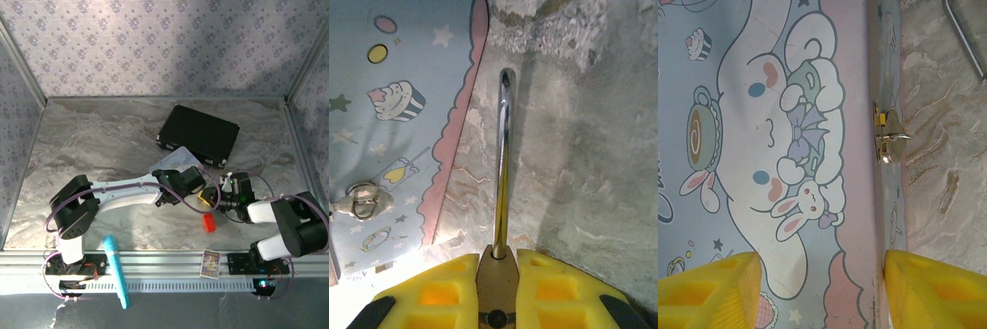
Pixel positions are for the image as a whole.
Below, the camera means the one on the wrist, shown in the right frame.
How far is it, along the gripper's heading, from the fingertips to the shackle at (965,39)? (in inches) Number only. 3.2
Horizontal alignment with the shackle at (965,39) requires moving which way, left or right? right
